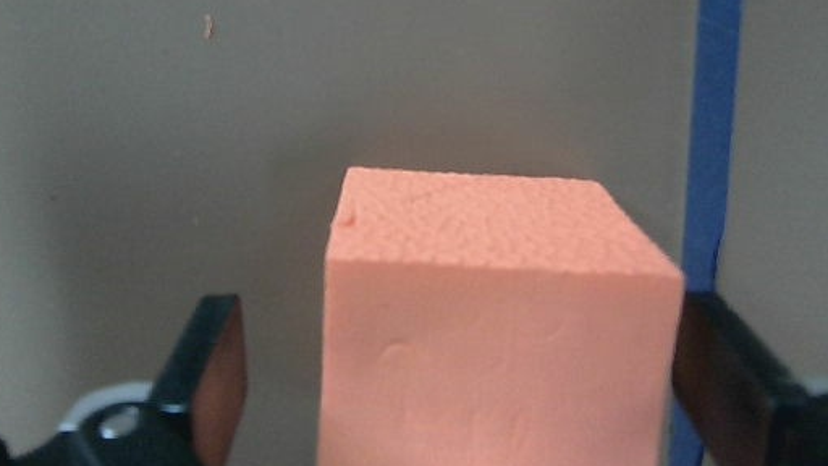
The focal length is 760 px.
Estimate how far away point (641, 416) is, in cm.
12.4
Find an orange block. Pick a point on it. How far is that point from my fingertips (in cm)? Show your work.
Where the fingertips would meet: pixel (457, 317), depth: about 15.9 cm
Orange block: pixel (503, 309), depth: about 12.2 cm
Ahead = object depth - fingertip depth = 12.2 - 15.9 = -3.7 cm
Right of the fingertips: about 0.5 cm
Down from the fingertips: about -1.0 cm
Distance = sqrt(ahead^2 + right^2 + down^2) = sqrt((-3.7)^2 + 0.5^2 + (-1.0)^2) = 3.9 cm
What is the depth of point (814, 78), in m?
0.172
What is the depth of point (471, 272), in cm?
12.2
